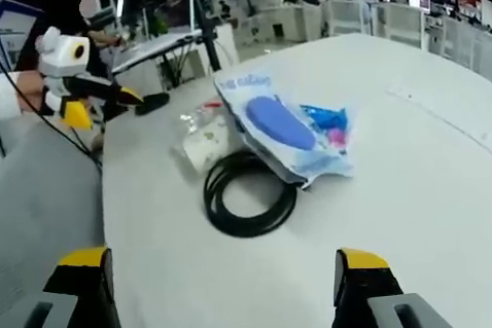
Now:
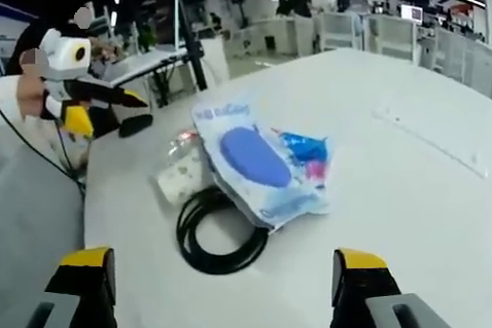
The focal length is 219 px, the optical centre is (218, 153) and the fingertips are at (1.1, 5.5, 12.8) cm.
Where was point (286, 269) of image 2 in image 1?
[315, 232]
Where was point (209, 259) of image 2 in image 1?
[237, 222]
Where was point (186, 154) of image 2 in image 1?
[211, 121]
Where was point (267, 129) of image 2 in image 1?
[287, 100]
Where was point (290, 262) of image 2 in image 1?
[320, 222]
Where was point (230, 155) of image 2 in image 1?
[256, 120]
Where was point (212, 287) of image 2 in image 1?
[239, 252]
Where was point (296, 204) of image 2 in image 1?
[324, 162]
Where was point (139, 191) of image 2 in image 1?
[160, 163]
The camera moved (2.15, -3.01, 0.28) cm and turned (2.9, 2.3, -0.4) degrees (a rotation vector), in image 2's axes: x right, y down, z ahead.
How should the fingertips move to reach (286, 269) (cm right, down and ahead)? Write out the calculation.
Match in image 1: (315, 232)
Lens distortion: too large to triangulate
Depth ≈ 18.9 cm
Right of the camera ≈ 6.8 cm
Down from the camera ≈ 11.6 cm
From the fingertips = (right, down, depth) - fingertips = (6.8, 11.6, 18.9) - (1.1, 5.5, 12.8) = (5.7, 6.1, 6.1) cm
Between the fingers? no
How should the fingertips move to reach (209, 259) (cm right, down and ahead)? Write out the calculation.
Match in image 1: (237, 222)
Lens distortion: too large to triangulate
Depth ≈ 21.2 cm
Right of the camera ≈ -0.9 cm
Down from the camera ≈ 11.2 cm
From the fingertips = (right, down, depth) - fingertips = (-0.9, 11.2, 21.2) - (1.1, 5.5, 12.8) = (-2.0, 5.7, 8.4) cm
Between the fingers? no
